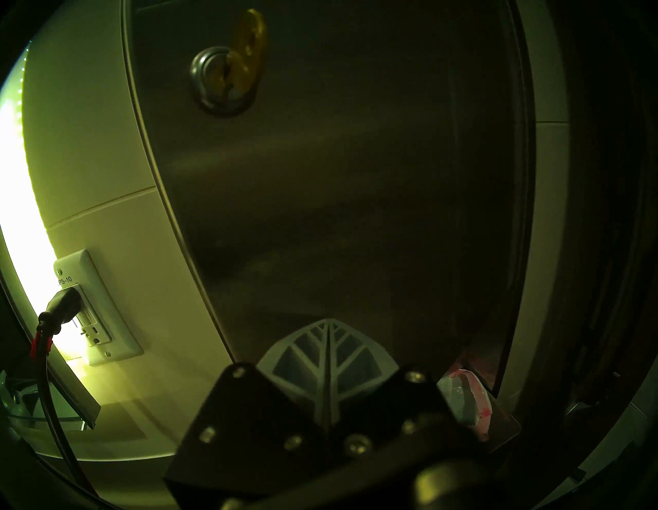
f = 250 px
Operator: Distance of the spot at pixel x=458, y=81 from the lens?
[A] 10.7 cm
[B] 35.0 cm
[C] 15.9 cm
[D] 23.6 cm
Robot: [D] 23.6 cm
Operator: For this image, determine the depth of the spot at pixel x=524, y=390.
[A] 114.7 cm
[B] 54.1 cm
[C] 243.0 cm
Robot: [B] 54.1 cm
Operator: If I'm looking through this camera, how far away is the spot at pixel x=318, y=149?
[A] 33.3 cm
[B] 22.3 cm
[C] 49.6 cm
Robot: [B] 22.3 cm
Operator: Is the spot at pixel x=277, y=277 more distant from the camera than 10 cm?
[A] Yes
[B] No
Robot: [A] Yes
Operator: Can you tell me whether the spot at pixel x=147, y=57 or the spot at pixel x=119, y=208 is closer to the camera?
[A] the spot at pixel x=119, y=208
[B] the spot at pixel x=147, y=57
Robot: [B] the spot at pixel x=147, y=57
